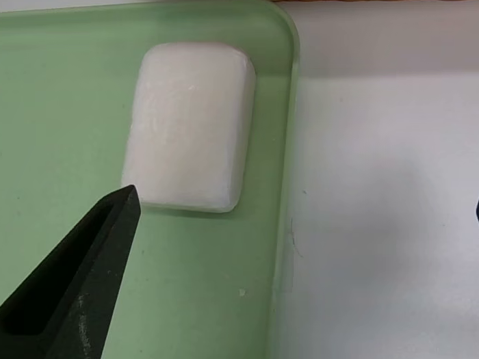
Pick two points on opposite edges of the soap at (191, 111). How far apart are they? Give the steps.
Physical size ≈ 8.6 cm
Endpoints: (177, 210), (201, 42)
Apparent size = √((201 - 177)² + (210 - 42)²) = 170 px
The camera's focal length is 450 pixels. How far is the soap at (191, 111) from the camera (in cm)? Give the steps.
Distance from the camera = focal length × physical size / apparent size = 450 × 8.6 / 170 = 22.8 cm
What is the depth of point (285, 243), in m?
0.233
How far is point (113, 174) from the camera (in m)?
0.262
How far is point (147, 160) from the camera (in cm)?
22.2
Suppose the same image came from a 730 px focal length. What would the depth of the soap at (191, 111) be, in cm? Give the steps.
Distance from the camera = focal length × physical size / apparent size = 730 × 8.6 / 170 = 36.9 cm
